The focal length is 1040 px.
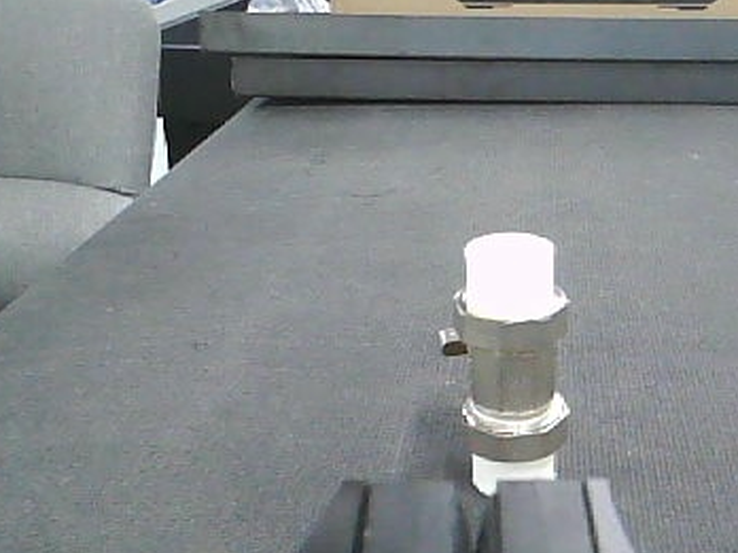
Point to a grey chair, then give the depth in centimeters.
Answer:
(24, 87), 128.5 centimeters

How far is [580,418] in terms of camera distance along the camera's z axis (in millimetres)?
442

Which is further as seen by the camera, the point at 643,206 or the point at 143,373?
the point at 643,206

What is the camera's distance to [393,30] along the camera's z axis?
92.8 centimetres

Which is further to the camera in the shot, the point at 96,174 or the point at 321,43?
the point at 96,174

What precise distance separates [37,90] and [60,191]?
125mm

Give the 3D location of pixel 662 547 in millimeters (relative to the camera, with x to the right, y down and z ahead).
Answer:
(101, 94, 357)

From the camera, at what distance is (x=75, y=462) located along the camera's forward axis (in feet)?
1.419

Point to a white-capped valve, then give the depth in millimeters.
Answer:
(514, 365), 356 millimeters

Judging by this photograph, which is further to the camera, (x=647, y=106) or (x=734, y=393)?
(x=647, y=106)

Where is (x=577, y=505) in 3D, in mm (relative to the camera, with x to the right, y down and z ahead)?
(20, 22, 98)

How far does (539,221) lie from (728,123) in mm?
280

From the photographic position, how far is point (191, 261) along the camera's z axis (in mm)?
635

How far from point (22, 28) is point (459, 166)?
2.318ft

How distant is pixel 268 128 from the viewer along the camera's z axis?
90.8cm

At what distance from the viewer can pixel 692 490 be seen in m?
0.388

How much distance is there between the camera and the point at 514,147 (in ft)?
2.716

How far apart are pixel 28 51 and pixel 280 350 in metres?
0.888

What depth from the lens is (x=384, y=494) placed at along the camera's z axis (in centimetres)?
10.1
